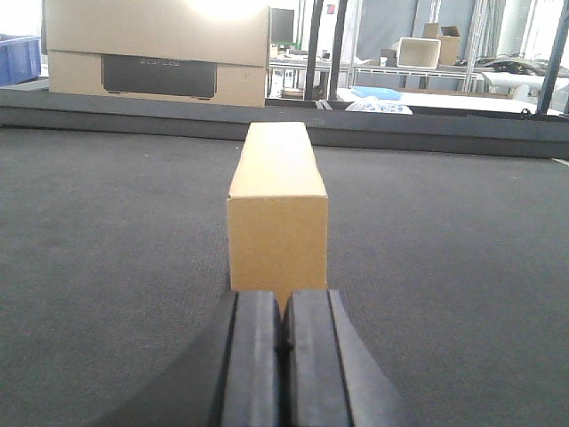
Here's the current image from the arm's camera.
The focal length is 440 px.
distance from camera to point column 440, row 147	101.4 cm
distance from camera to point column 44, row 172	70.3 cm
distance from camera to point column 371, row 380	8.5 cm
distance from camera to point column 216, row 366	8.5 cm
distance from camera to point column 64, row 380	30.3 cm
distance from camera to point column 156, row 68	96.0 cm
